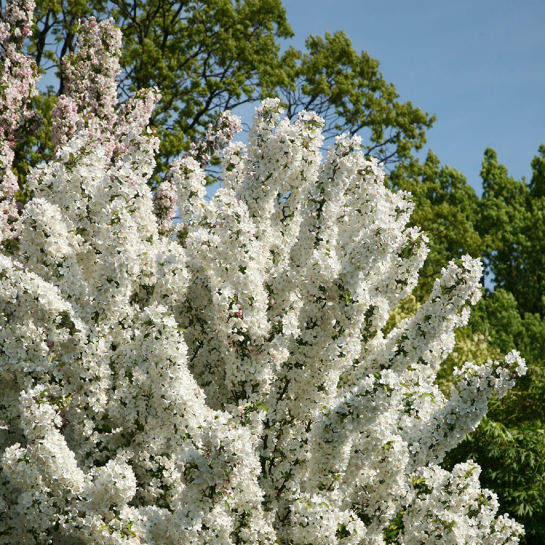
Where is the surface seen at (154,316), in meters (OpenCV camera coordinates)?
(-1.36, 0.51, 8.52)

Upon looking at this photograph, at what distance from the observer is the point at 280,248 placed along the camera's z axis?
1124 centimetres

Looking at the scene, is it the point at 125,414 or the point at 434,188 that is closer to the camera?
the point at 125,414

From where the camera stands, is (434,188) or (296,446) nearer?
(296,446)

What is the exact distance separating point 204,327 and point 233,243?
1.79 meters

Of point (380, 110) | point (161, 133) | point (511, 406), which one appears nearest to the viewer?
point (511, 406)

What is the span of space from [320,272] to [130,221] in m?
2.44

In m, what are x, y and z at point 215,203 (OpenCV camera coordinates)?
(-0.82, -0.99, 10.62)

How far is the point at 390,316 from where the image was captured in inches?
917

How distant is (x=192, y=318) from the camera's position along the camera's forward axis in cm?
1078

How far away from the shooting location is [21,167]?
22.2 metres

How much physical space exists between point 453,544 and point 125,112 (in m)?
13.0

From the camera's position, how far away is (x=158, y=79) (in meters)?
29.4

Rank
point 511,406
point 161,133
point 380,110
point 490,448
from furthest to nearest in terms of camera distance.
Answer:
point 380,110
point 161,133
point 511,406
point 490,448

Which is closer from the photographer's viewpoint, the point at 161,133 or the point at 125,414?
the point at 125,414

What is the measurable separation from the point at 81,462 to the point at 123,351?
4.92ft

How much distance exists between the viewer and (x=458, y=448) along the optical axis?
1631 centimetres

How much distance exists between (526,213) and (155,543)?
42.2 m

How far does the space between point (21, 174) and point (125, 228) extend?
12.3 m

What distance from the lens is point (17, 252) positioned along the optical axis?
1145 cm

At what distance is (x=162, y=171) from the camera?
27.4 metres

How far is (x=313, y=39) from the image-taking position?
3666 cm

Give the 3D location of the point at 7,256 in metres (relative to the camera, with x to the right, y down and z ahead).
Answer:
(-3.99, -0.24, 11.12)
